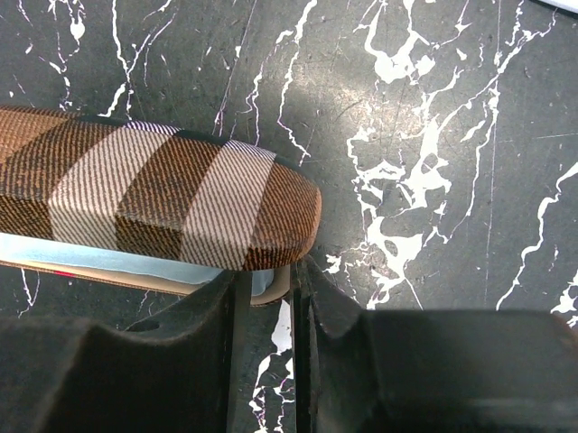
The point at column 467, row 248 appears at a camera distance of 170 mm.
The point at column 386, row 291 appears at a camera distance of 177 mm.
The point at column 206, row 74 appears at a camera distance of 153 mm.
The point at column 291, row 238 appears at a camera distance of 105 mm.
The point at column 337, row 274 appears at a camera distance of 176 mm.
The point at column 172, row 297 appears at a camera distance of 182 mm.
